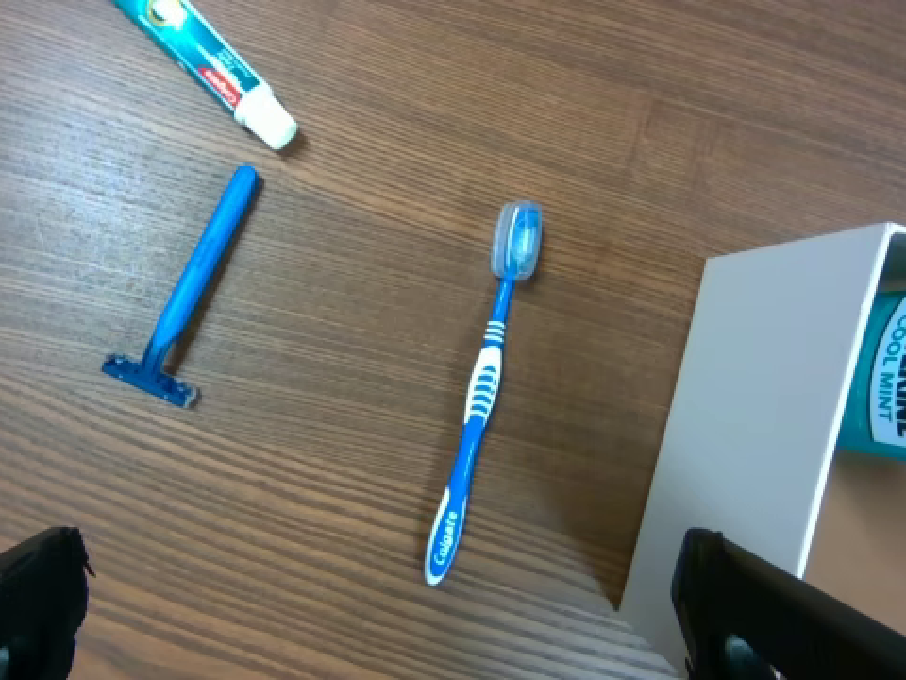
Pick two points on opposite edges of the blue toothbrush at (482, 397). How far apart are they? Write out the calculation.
Real span ≈ 17.7 cm
Edge pixels: (444, 576), (525, 203)
Span in the image = sqrt((525 - 444)^2 + (576 - 203)^2) = 382 px
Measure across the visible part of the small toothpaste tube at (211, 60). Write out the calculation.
Real span ≈ 2.1 cm
Edge pixels: (195, 78), (227, 43)
Span in the image = sqrt((227 - 195)^2 + (78 - 43)^2) = 47 px
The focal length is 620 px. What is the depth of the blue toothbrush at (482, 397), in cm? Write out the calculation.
Depth = focal length * real span / span in the image = 620 * 17.7 / 382 = 28.7 cm
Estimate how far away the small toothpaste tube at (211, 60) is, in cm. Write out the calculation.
Depth = focal length * real span / span in the image = 620 * 2.1 / 47 = 27.7 cm
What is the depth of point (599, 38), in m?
0.304
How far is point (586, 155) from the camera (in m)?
0.303
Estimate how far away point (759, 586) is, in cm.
7.4
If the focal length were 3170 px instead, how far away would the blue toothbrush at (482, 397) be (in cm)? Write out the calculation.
Depth = focal length * real span / span in the image = 3170 * 17.7 / 382 = 146.9 cm
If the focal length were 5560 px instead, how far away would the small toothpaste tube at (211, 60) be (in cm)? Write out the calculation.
Depth = focal length * real span / span in the image = 5560 * 2.1 / 47 = 248.4 cm
